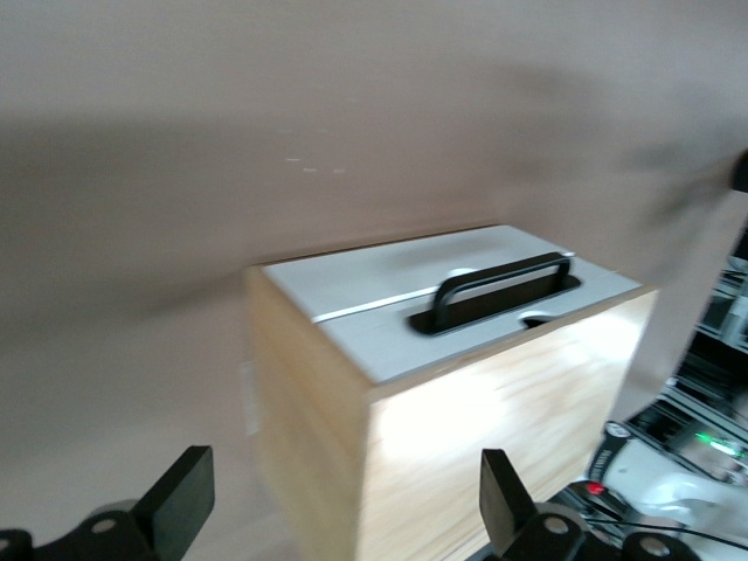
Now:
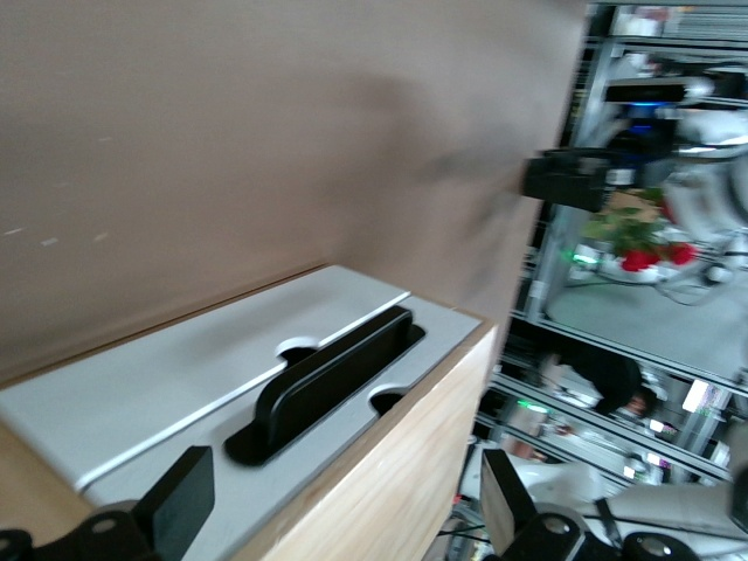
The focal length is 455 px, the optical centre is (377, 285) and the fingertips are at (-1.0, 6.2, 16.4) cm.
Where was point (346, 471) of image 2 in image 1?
[493, 353]
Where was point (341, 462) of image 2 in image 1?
[491, 348]
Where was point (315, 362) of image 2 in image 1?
[478, 275]
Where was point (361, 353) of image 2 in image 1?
[520, 286]
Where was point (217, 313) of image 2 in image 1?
[410, 243]
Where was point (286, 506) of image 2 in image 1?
[445, 362]
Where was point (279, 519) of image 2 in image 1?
[439, 367]
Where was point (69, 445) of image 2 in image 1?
[309, 299]
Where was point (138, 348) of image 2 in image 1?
[356, 255]
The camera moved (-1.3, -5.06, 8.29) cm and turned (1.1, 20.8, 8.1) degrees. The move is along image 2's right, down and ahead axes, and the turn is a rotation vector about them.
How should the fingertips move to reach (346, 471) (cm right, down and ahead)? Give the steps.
Match in image 1: (493, 353)
Lens distortion: small
Corrected for the turn = (493, 353) rotated by (-1.1, -20.8, -8.1) degrees = (335, 355)
Shift in y = 355 − 471 = -116 px
Pixels from centre = 355 − 285 = 70 px
Depth = (focal length × move down − pixels from centre × move ahead) / shift = (455 × (-5.06) − 70 × 8.29) / (-116) = (-2302.3 − 580.3) / (-116) = -2882.6 / (-116) = 24.8 cm
Right of the camera = (x − centre x) × depth / focal length = (346 − 377) × 24.8 / 455 = -1.7 cm
Down from the camera = (y − centre y) × depth / focal length = (471 − 285) × 24.8 / 455 = 10.1 cm
Offset = (right, down, depth) − fingertips = (-1.7, 10.1, 24.8) − (-1.0, 6.2, 16.4) = (-0.7, 3.9, 8.4) cm
Between the fingers? no
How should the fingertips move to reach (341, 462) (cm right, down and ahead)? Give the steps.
Match in image 1: (491, 348)
Lens distortion: small
Corrected for the turn = (491, 348) rotated by (-1.1, -20.8, -8.1) degrees = (332, 350)
Shift in y = 350 − 462 = -112 px
Pixels from centre = 350 − 285 = 65 px
Depth = (focal length × move down − pixels from centre × move ahead) / shift = (455 × (-5.06) − 65 × 8.29) / (-112) = (-2302.3 − 538.85) / (-112) = -2841.15 / (-112) = 25.4 cm
Right of the camera = (x − centre x) × depth / focal length = (341 − 377) × 25.4 / 455 = -2.0 cm
Down from the camera = (y − centre y) × depth / focal length = (462 − 285) × 25.4 / 455 = 9.9 cm
Offset = (right, down, depth) − fingertips = (-2.0, 9.9, 25.4) − (-1.0, 6.2, 16.4) = (-1.0, 3.7, 9.0) cm
Between the fingers? no
